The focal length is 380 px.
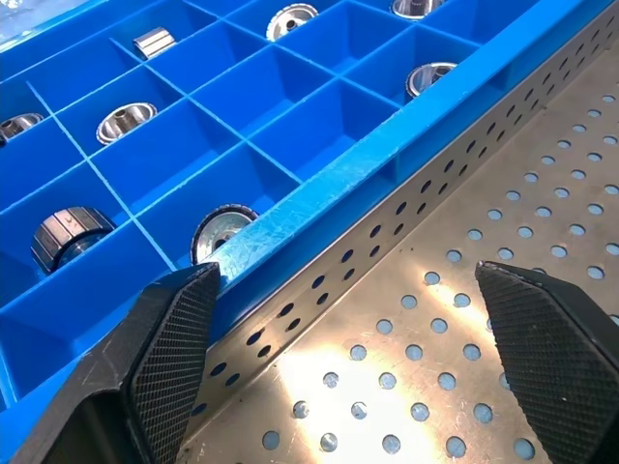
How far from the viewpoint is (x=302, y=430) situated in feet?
0.485

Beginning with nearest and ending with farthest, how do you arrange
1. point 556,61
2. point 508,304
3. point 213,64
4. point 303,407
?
point 508,304 < point 303,407 < point 556,61 < point 213,64

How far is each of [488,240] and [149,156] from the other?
0.174 metres

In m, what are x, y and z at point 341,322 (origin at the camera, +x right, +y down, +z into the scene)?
(0.017, 0.041, 0.170)

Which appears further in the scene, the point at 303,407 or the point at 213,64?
the point at 213,64

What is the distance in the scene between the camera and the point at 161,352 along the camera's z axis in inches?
2.64

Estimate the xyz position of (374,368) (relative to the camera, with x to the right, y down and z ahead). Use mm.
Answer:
(30, 58, 158)

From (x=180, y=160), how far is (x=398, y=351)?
148 millimetres

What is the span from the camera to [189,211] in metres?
0.167

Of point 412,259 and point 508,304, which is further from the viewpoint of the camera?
point 412,259

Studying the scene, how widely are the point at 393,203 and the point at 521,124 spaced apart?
112mm

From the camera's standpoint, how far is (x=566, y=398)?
0.223 feet

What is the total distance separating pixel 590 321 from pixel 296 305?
0.098 m

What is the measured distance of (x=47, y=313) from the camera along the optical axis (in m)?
0.147

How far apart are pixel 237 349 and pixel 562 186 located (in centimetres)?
17.8

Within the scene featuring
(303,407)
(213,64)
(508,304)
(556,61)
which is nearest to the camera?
(508,304)

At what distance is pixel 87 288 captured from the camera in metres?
0.153

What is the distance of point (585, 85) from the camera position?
0.227m

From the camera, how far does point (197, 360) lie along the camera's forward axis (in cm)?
8.4

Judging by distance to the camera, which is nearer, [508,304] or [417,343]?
[508,304]

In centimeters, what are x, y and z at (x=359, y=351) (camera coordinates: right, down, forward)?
(2.4, 5.2, 16.3)

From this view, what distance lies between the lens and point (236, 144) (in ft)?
0.549

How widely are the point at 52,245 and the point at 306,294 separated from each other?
10.4 centimetres
